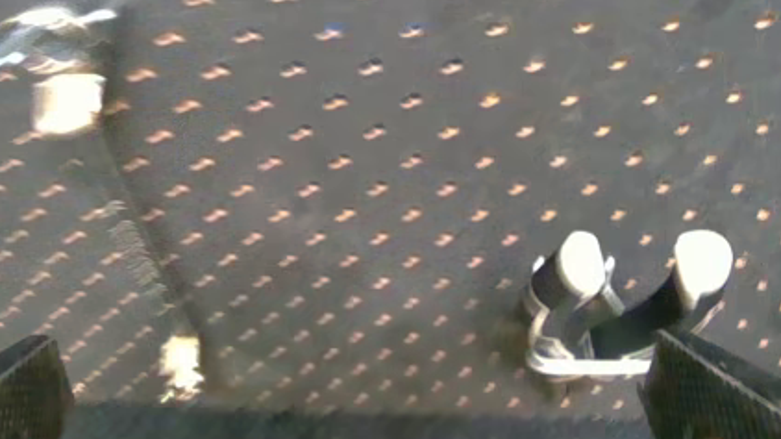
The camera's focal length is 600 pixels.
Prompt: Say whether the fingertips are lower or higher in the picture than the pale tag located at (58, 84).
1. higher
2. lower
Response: 2.

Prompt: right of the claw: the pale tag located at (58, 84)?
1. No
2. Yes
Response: 1.

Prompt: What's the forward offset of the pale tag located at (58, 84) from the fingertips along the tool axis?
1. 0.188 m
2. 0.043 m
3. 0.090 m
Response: 3.

